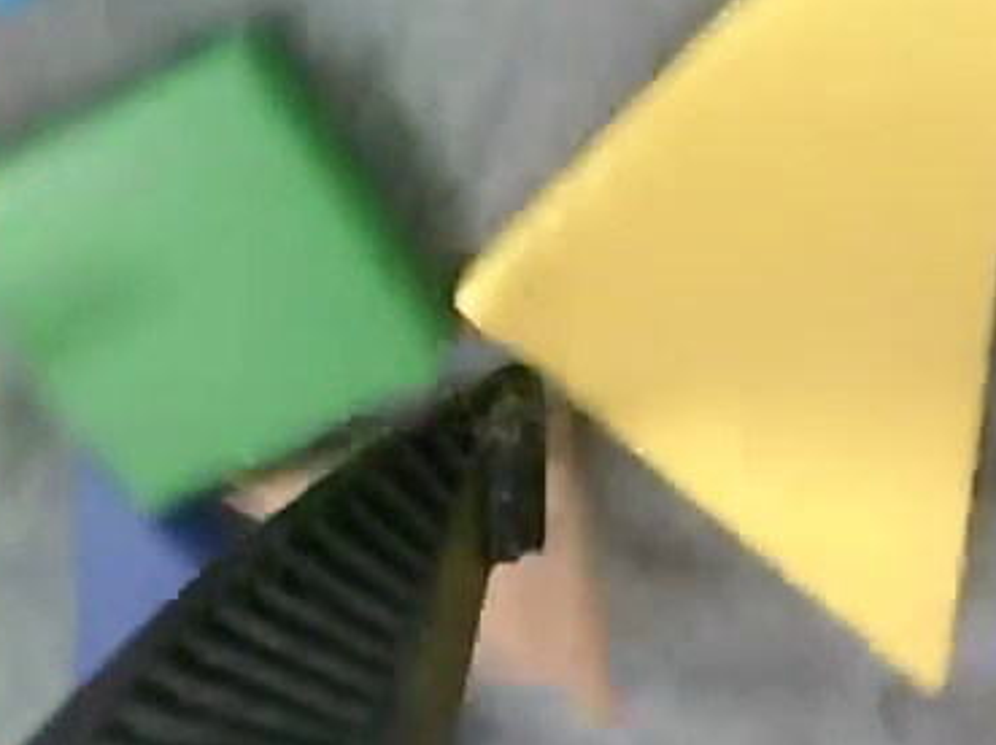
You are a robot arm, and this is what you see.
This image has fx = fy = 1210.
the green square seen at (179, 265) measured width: 0.038 m
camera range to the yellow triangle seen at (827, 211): 0.105 m
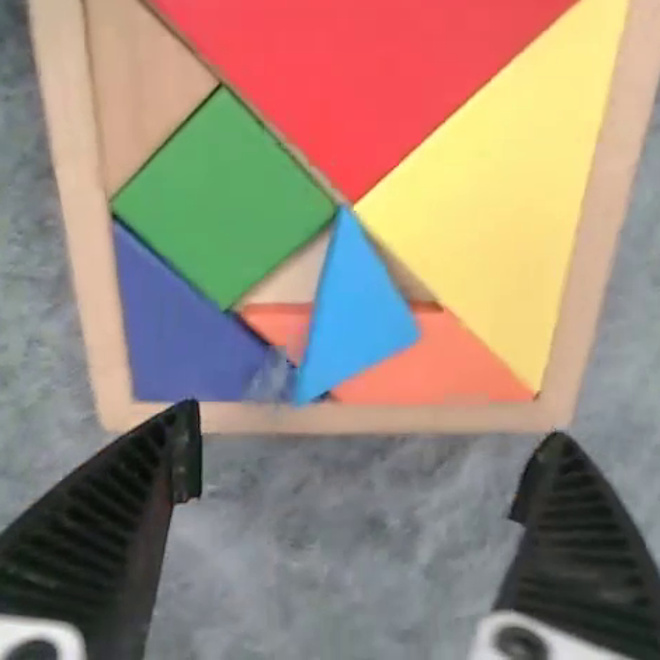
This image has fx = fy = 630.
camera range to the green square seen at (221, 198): 0.135 m
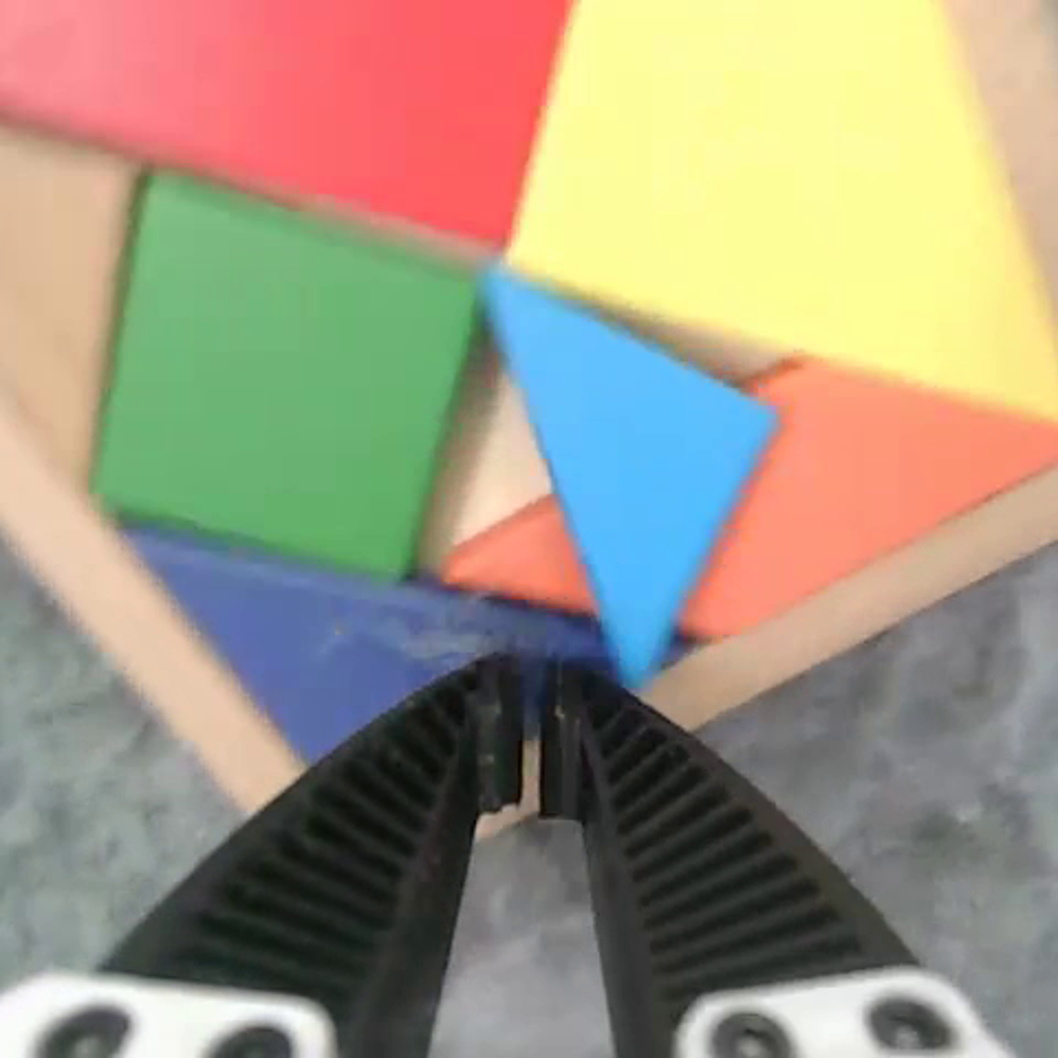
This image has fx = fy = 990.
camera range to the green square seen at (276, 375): 0.105 m
